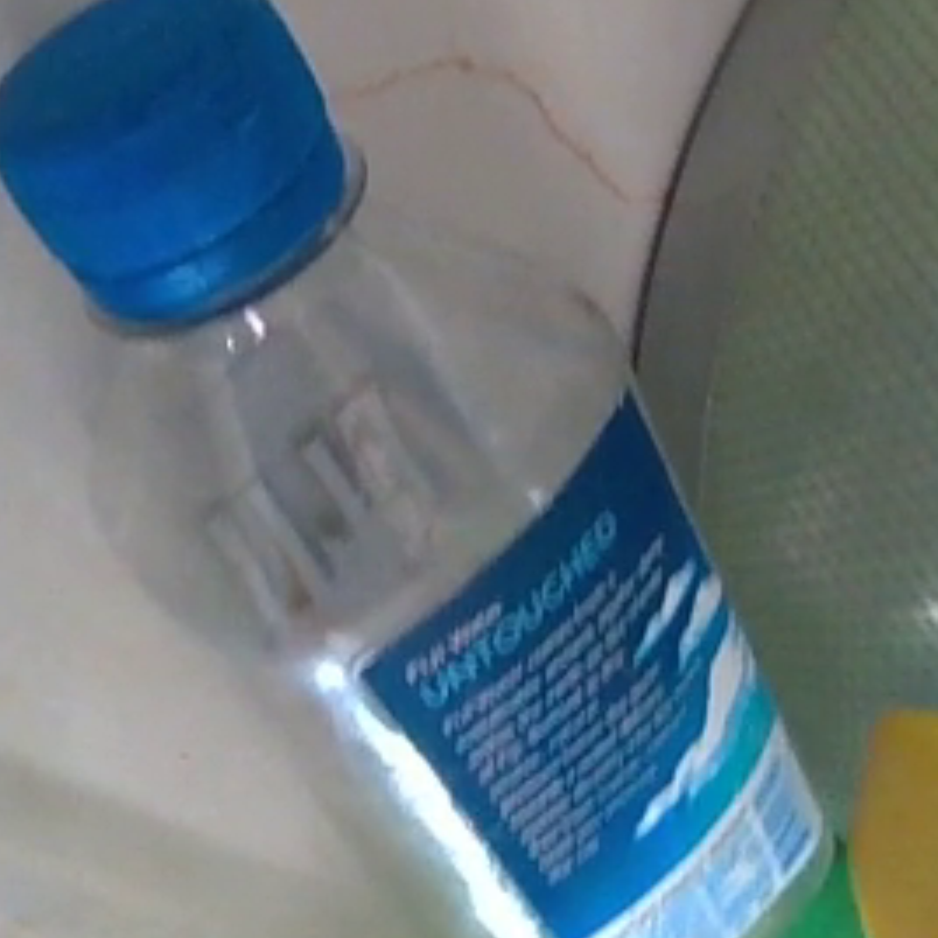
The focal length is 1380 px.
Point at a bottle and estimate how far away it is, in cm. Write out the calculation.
Location: (376, 453)
Opposite edges: (227, 650), (617, 337)
Span in pixels = sqrt((617 - 227)**2 + (650 - 337)**2) = 500 px
Actual span ~ 5.2 cm
Depth = focal length * actual span / span in pixels = 1380 * 5.2 / 500 = 14.4 cm
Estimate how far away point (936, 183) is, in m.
0.177
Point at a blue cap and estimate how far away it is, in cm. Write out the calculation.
Location: (166, 145)
Opposite edges: (89, 11), (254, 287)
Span in pixels = sqrt((254 - 89)**2 + (287 - 11)**2) = 322 px
Actual span ~ 3.1 cm
Depth = focal length * actual span / span in pixels = 1380 * 3.1 / 322 = 13.3 cm
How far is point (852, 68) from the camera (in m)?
0.193
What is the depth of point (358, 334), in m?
0.136
